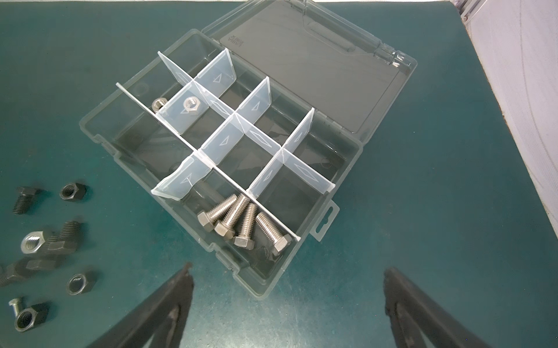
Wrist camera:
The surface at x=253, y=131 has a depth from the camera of 256 mm.
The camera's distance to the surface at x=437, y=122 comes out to 311 mm.
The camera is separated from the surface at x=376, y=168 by 285 mm.
